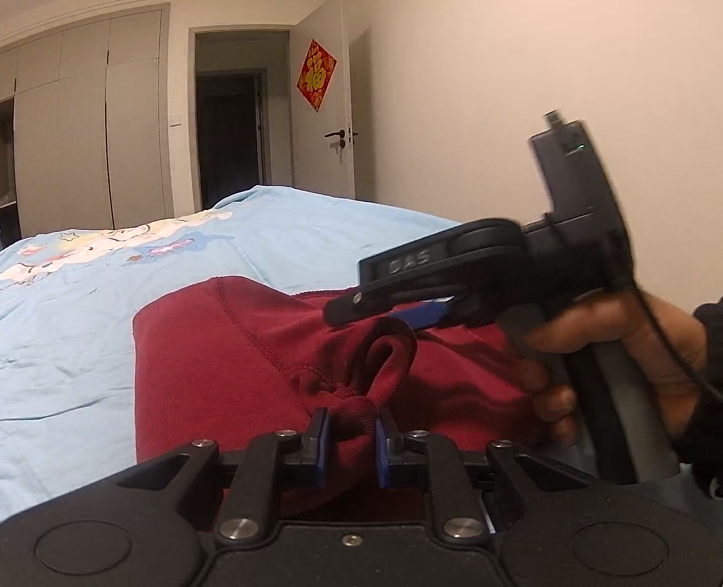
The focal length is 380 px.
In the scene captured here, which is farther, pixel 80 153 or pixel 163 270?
pixel 80 153

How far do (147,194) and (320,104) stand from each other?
145.8 cm

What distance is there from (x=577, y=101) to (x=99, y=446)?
177.2 centimetres

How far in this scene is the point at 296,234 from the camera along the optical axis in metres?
0.764

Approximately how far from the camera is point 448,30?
1.772 metres

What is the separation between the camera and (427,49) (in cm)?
196.2

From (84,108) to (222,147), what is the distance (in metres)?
2.064

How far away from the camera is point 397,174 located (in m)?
2.521

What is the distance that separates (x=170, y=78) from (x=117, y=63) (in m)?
0.487

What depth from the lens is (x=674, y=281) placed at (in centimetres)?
108.5

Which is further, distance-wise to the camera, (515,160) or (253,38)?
(253,38)

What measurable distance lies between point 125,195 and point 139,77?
95.4cm

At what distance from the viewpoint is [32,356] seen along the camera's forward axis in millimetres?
315

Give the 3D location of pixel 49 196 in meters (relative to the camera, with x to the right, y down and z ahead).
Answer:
(-2.370, -0.809, 2.154)

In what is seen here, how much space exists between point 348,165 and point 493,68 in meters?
1.097

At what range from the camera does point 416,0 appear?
1892mm

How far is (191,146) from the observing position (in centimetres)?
262.1

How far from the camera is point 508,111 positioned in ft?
5.288

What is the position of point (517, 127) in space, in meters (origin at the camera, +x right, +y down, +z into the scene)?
(0.734, -0.798, 1.597)

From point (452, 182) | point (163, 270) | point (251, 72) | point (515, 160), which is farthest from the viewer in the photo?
point (251, 72)

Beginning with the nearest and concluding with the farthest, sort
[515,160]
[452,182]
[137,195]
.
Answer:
[515,160]
[452,182]
[137,195]

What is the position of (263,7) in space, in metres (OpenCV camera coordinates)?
(-0.795, -2.425, 2.483)
